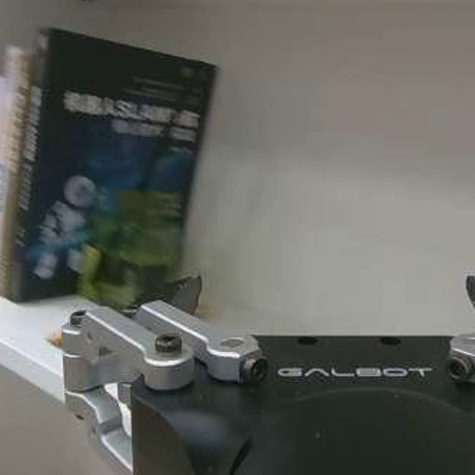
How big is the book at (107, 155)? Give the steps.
Actual size ≈ 25.2 cm
Edge pixels: (81, 292), (128, 47)
Size in the image = √((128 - 81)² + (292 - 47)²) = 249 px
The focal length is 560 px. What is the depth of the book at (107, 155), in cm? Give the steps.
Depth = focal length × actual size / size in the image = 560 × 25.2 / 249 = 56.7 cm
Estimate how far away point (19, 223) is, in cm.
51.7
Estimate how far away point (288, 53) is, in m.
0.592
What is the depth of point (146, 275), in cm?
52.5
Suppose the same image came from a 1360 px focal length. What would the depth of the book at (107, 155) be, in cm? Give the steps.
Depth = focal length × actual size / size in the image = 1360 × 25.2 / 249 = 137.6 cm
